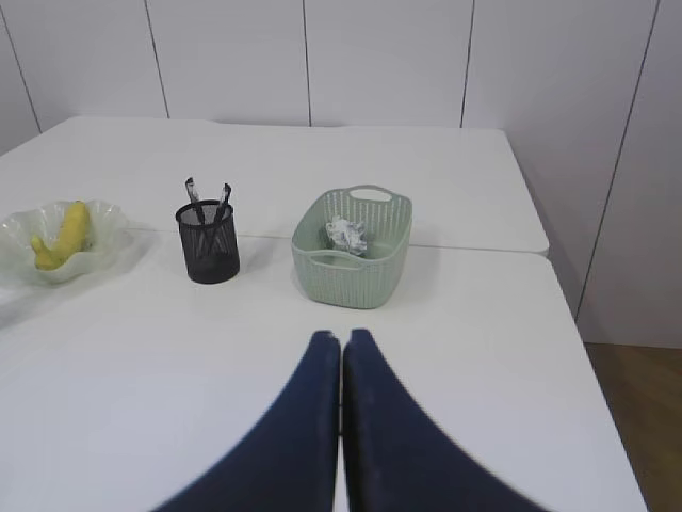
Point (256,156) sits 1.2 m from the camera.
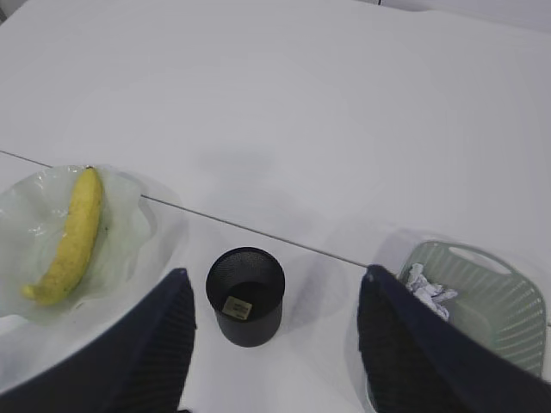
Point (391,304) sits 0.1 m from the camera.
